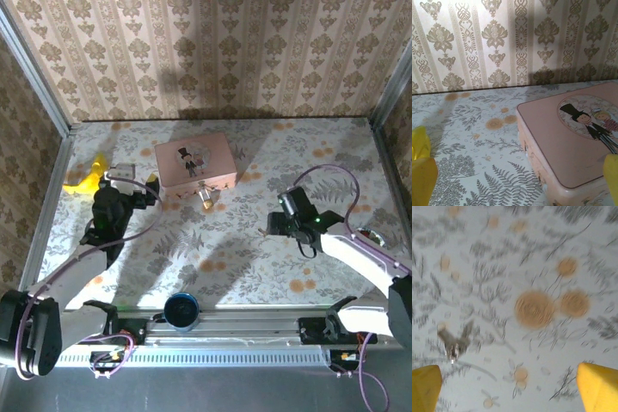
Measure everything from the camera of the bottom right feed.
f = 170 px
Estimate depth: the spot at [592, 246]. Give it in millimetres.
=> 178mm
Estimate the real-world distance between the spot at [446, 315] and the small metal key seen at [453, 344]. Give it in millimetres.
=> 30mm
distance camera the small metal key seen at [453, 344]
Give it in millimetres.
=> 168mm
How far away from the viewer does the spot at [524, 293] sit, in millimetres?
=> 173mm
How far into the scene is the spot at [617, 328], counting from the camera, in millimetres?
=> 169mm
depth check: the spot at [602, 371] vs the spot at [496, 396], which is farther
=> The spot at [496, 396]
